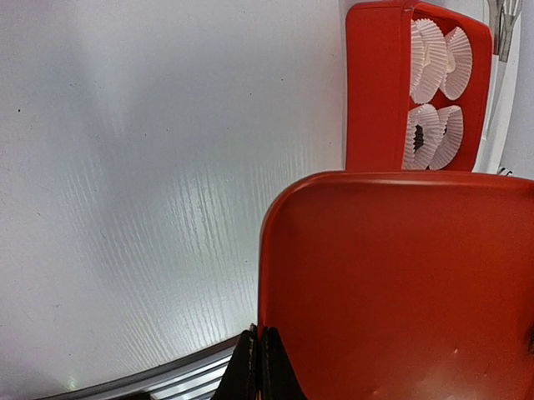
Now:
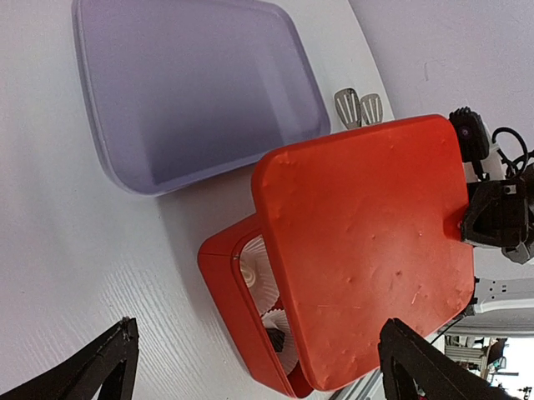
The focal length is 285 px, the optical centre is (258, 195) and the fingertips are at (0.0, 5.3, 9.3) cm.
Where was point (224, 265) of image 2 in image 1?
[391, 16]
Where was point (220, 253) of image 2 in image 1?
[387, 6]
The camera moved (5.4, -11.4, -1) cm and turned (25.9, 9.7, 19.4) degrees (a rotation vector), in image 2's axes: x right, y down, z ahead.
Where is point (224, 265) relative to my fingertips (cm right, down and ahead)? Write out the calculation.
Match in image 1: (391, 16)
Lens distortion: too large to triangulate
Depth ~ 21.3 cm
Right of the camera ~ -2.6 cm
Down from the camera ~ 5.4 cm
From the fingertips = (right, down, depth) - fingertips = (-2.6, 5.4, 21.3) - (0.0, 5.3, 9.3) = (-2.6, 0.1, 12.0) cm
Between the fingers? no
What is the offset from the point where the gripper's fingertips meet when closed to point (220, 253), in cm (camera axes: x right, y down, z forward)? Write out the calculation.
Match in image 1: (387, 6)
Lens distortion: too large to triangulate
Depth ~ 22.1 cm
Right of the camera ~ -3.0 cm
Down from the camera ~ 4.7 cm
From the fingertips = (right, down, depth) - fingertips = (-3.0, 4.7, 22.1) - (0.0, 5.3, 9.3) = (-3.0, -0.6, 12.8) cm
Between the fingers? no
